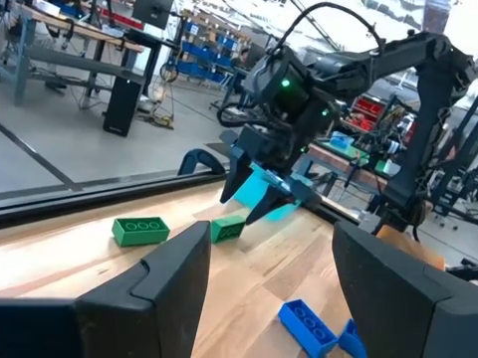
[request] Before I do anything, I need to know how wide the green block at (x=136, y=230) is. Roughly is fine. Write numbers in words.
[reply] Three centimetres.
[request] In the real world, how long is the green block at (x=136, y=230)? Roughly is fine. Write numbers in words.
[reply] Seven centimetres.
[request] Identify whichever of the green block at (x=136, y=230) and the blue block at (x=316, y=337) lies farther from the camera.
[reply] The green block.
